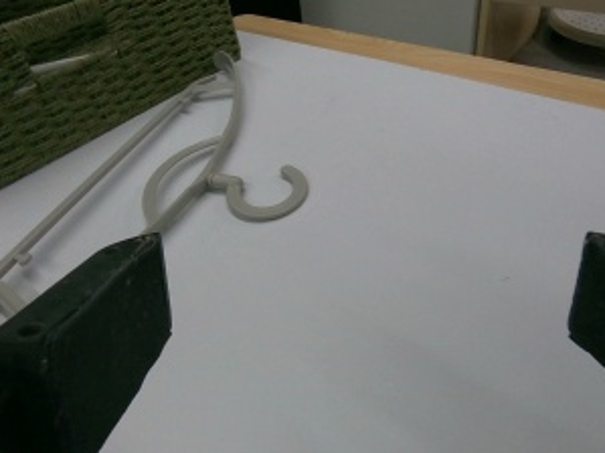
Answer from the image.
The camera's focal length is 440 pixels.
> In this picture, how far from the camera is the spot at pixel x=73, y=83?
427 mm
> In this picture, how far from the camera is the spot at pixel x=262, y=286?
286 mm
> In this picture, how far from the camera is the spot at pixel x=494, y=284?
257 mm
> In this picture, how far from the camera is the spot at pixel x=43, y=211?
382 mm
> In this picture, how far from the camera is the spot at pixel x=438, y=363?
229 mm
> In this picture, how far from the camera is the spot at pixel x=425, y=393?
218 mm
